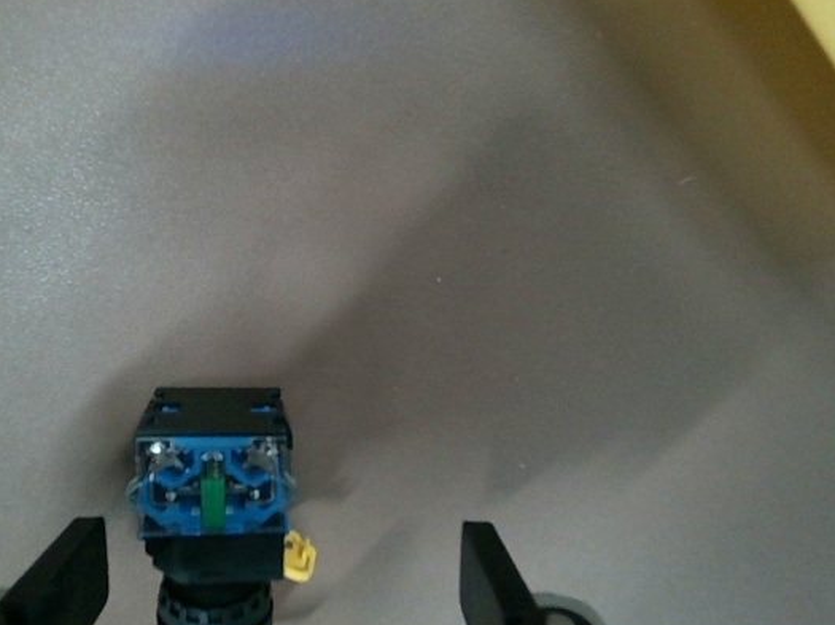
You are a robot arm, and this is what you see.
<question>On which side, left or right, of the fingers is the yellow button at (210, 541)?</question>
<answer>left</answer>
